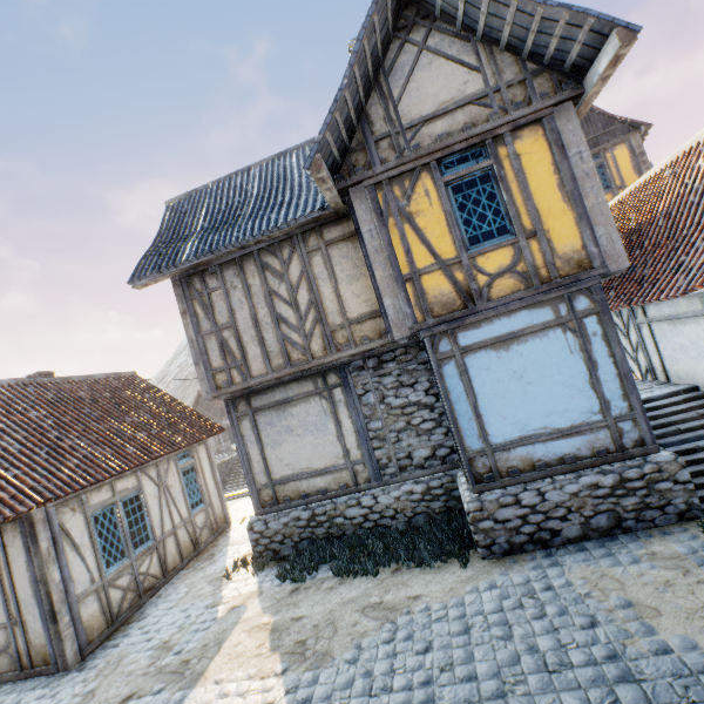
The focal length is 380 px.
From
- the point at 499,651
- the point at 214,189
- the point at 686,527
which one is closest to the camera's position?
the point at 499,651

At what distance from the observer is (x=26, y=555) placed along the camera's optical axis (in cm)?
681

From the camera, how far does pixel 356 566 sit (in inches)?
291

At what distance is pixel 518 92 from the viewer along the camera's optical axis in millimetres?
6545

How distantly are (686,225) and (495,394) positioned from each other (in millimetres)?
5191

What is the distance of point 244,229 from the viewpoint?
8.18 metres

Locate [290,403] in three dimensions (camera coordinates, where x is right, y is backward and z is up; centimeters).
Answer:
(-147, -886, -121)

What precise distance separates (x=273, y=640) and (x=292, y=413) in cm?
426

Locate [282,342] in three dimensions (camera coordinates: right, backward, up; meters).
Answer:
(-1.55, -8.23, 0.22)

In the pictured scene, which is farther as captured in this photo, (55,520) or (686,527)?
(55,520)

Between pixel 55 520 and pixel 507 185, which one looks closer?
pixel 507 185

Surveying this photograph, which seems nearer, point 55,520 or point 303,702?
point 303,702

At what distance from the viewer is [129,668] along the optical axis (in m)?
6.25

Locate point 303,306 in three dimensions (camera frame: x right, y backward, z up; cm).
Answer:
(-108, -819, 99)

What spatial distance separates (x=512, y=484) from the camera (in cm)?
649

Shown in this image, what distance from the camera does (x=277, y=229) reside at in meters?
7.75

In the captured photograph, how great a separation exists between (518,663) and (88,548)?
7.97 meters

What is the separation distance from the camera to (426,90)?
22.4 ft

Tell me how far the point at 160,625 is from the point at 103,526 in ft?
7.80

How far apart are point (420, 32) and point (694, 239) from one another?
630 cm

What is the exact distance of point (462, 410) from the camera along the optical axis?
21.9 feet

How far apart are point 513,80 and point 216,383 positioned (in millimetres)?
8256

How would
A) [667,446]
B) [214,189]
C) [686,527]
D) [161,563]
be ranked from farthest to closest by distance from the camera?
[214,189] → [161,563] → [667,446] → [686,527]
